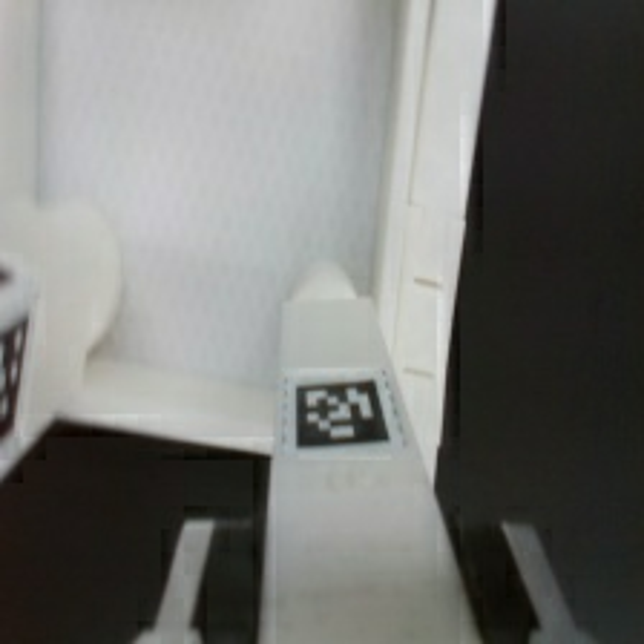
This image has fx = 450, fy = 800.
Operator: Camera distance of point <490, 329>? A rough figure will do.
Robot: 20 centimetres
Operator: what depth is point <553, 409> at
A rough figure will do.
Robot: 21 centimetres
Operator: distance between point <553, 409> and point <590, 145>? A rough figure will do.
Robot: 7 centimetres
Operator: How far do you reckon point <329, 122> is from point <142, 576>? A rough figure will do.
Robot: 14 centimetres
